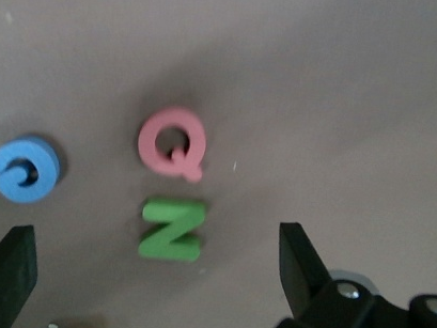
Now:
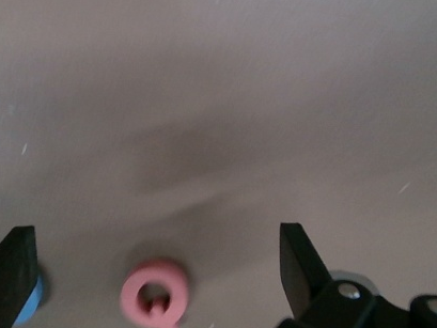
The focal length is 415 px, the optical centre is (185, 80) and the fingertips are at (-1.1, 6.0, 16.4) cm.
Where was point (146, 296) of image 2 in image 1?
[164, 147]
